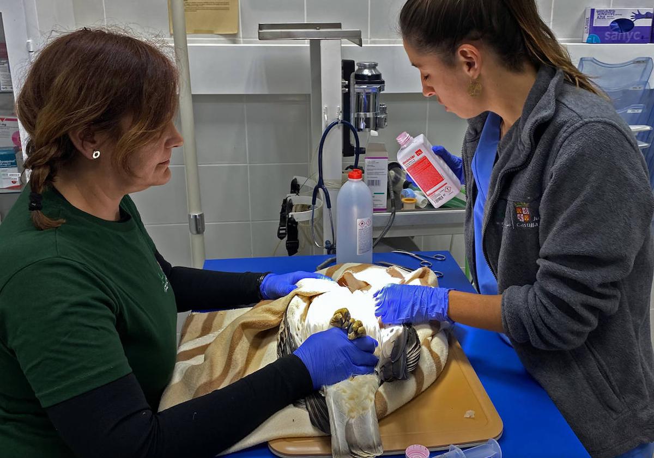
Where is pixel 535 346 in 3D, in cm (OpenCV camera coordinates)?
(38, 21, 99)

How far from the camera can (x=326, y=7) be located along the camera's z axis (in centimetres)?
210

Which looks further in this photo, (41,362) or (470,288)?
(470,288)

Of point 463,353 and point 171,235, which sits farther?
point 171,235

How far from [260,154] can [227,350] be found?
1.29 metres

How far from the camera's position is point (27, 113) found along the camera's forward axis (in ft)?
2.86

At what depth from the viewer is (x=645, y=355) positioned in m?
1.04

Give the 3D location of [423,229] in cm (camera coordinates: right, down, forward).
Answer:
(32, 0, 181)

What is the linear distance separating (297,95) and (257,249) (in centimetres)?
68

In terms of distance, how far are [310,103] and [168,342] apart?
1.30 m

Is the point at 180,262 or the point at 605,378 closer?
the point at 605,378

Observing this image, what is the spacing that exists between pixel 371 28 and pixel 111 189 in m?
1.52

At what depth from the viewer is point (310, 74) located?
6.73ft

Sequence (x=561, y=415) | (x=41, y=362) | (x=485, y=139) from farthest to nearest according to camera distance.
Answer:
(x=485, y=139), (x=561, y=415), (x=41, y=362)

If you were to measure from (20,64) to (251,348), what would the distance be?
4.30ft

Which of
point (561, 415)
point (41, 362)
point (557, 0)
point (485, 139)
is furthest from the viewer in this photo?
point (557, 0)

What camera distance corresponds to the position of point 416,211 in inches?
70.8

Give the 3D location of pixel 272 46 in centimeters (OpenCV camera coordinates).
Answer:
(-21, -69, 206)

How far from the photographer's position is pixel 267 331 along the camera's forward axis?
115 cm

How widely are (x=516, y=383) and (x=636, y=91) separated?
1.57 meters

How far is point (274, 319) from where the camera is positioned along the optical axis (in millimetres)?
1121

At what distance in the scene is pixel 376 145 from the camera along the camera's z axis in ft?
6.09

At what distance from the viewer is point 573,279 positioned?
90 centimetres
